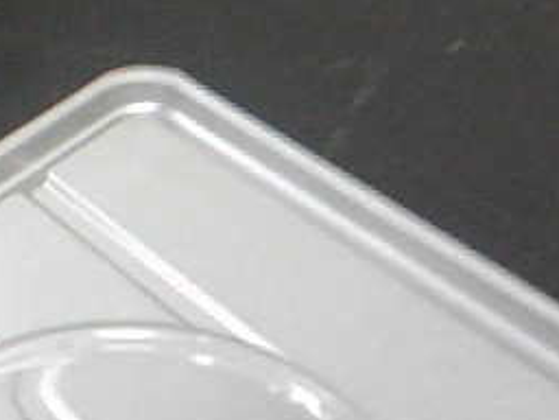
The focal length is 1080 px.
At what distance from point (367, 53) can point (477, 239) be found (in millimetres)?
80

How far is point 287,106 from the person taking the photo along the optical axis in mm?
309

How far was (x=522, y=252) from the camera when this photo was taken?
0.271 meters

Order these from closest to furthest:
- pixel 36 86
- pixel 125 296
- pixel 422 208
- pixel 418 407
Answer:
pixel 418 407 < pixel 125 296 < pixel 422 208 < pixel 36 86

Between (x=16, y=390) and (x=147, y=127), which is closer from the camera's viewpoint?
(x=16, y=390)

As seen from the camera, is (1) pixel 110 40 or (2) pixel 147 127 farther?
(1) pixel 110 40

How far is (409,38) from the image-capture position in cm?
33.4

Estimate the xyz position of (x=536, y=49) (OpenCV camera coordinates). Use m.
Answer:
(0.073, -0.046, 0.330)

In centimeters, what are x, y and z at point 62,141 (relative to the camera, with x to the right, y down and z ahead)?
(-6.0, -1.9, 29.3)

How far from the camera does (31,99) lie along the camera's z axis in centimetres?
30.9

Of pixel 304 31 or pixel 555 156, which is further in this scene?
pixel 304 31

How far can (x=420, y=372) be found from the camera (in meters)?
0.240

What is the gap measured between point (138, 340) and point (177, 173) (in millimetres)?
159

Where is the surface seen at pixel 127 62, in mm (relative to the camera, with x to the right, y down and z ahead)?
(-45, -44, 322)

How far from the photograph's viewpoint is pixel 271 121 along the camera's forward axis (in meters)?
0.304

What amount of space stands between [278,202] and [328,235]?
0.055 ft

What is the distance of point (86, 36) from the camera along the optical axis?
1.087ft

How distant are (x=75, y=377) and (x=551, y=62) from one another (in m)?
0.238

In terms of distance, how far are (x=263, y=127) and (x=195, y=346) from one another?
17.1 cm

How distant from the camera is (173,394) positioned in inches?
4.86

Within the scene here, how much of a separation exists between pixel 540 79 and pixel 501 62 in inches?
0.49

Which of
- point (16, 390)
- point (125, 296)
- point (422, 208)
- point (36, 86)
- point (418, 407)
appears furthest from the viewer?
point (36, 86)

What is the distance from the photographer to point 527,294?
0.258 metres
